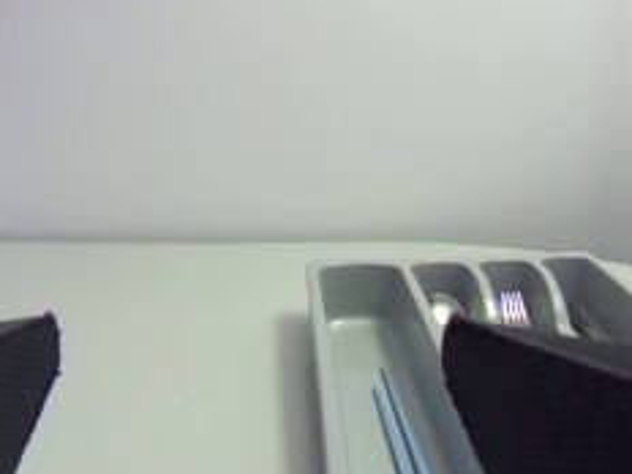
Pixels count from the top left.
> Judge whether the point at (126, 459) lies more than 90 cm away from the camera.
Nope
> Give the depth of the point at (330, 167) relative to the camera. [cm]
About 80.6 cm
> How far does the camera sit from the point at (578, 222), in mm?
About 869 mm
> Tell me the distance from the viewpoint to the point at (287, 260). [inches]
About 29.2 in
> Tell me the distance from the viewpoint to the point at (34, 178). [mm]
About 771 mm
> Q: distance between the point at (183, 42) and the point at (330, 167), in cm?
About 24.9 cm
